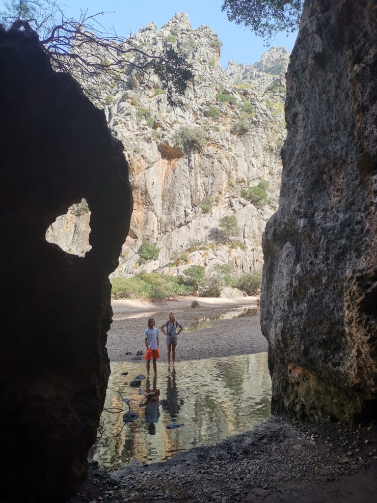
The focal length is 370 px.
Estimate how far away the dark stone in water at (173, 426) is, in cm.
704.7
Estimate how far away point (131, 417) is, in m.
7.42
